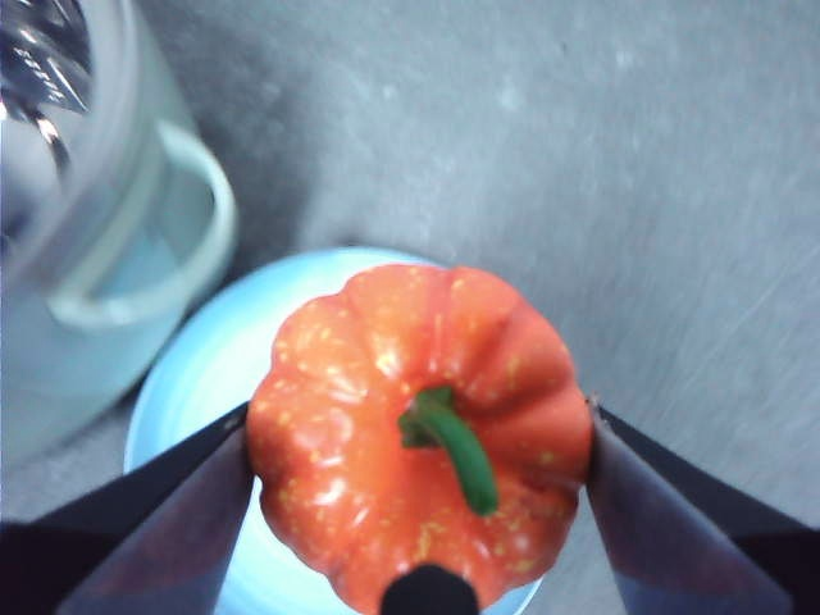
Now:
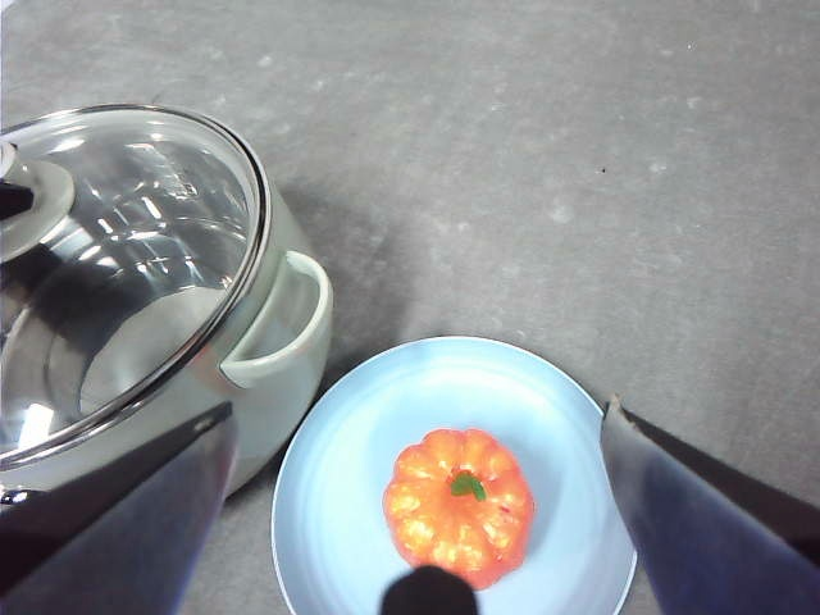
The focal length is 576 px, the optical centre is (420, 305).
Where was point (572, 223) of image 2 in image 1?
[521, 112]
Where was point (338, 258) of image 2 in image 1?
[216, 107]
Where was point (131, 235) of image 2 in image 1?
out of view
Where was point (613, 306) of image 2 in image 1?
[555, 228]
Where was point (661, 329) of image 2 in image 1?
[603, 263]
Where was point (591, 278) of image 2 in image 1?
[536, 189]
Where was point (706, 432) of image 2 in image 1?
[632, 383]
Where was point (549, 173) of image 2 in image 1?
[501, 37]
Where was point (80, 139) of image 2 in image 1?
out of view
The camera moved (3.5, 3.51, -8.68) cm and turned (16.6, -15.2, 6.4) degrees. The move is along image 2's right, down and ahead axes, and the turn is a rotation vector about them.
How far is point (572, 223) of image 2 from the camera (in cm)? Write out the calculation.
Same point in image 1: (521, 112)
Lens distortion: small
With the camera's turn undone = (521, 112) rotated by (-16.6, 15.2, -6.4) degrees = (666, 259)
Shift in x = 666 - 572 = 94 px
Pixels from centre = 666 - 420 = 246 px
Depth = (focal length · move right - pixels from centre · move ahead) / shift = (576 · 3.5 - 246 · (-8.68)) / 94 = (2016 - (-2135.28)) / 94 = 4151.28 / 94 = 44.2 cm
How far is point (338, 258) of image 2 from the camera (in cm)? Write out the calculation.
Same point in image 1: (216, 107)
Lens distortion: small
With the camera's turn undone = (216, 107) rotated by (-16.6, 15.2, -6.4) degrees = (373, 301)
Shift in y = 301 - 258 = 43 px
Pixels from centre = 301 - 305 = -4 px
Depth = (focal length · move down - pixels from centre · move ahead) / shift = (576 · 3.51 - (-4) · (-8.68)) / 43 = (2021.76 - 34.72) / 43 = 1987.04 / 43 = 46.2 cm
